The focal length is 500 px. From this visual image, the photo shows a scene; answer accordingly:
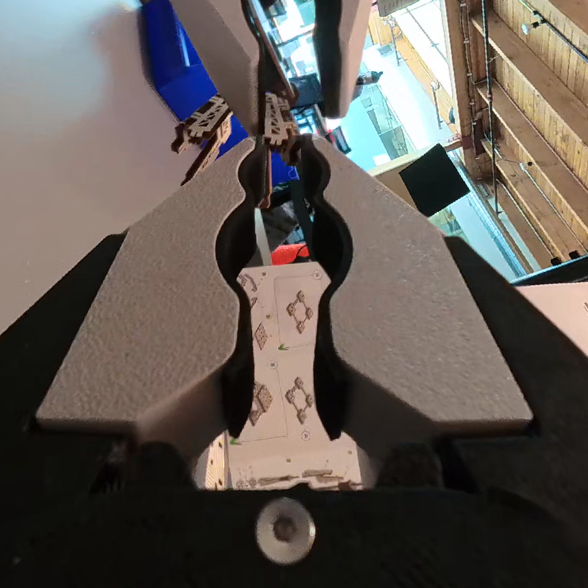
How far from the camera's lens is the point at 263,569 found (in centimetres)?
5.4

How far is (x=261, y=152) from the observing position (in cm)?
12.0

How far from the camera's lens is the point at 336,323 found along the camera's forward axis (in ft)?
0.260

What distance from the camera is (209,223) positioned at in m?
0.095

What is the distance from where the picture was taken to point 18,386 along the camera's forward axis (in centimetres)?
7.1

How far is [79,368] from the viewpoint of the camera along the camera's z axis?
7.3 centimetres

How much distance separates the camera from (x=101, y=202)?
14.24 inches
